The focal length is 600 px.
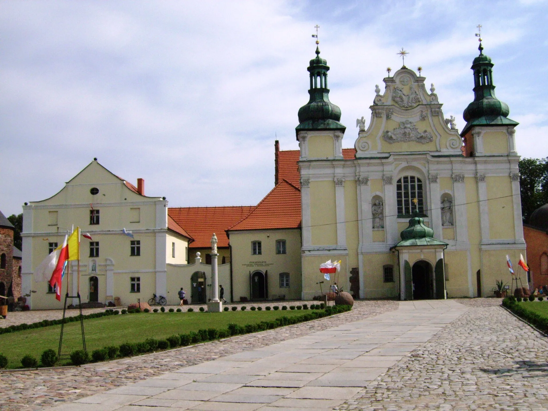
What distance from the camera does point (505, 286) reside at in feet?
142

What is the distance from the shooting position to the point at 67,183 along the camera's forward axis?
46.5m

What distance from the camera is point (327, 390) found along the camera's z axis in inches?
392

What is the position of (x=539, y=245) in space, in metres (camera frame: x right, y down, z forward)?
(24.57, 3.70, 55.94)

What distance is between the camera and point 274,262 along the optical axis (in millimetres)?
46938

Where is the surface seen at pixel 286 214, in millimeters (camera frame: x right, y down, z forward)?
(1016, 717, 48312)

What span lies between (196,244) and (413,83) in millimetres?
22917

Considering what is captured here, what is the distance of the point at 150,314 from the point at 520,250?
89.9 ft

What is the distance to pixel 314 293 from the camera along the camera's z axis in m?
43.2

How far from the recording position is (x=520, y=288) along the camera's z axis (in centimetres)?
4200

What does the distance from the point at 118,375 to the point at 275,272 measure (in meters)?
34.9

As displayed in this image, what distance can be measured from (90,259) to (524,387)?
4010 cm

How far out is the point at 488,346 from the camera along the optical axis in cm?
1470

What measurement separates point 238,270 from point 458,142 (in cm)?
1914

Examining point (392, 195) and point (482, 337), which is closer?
point (482, 337)

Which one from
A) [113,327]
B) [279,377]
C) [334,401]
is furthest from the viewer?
[113,327]

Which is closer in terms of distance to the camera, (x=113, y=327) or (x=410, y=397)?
(x=410, y=397)

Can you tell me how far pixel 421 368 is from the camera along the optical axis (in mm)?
11859

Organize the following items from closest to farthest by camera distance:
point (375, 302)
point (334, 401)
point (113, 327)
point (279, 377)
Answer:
point (334, 401) → point (279, 377) → point (113, 327) → point (375, 302)

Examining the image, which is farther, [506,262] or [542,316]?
[506,262]

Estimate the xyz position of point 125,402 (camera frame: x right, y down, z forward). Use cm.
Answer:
(-233, 309, 946)

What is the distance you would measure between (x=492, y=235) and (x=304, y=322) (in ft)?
81.6

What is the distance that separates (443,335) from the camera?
17688 millimetres
